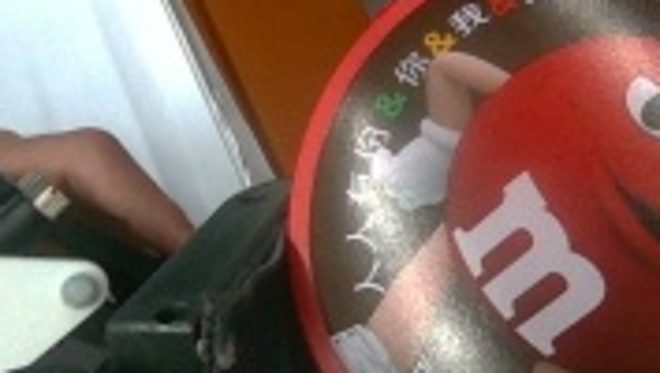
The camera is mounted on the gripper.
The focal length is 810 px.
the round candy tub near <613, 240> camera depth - 0.078 m
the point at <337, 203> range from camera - 0.086 m
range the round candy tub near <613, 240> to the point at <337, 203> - 0.029 m
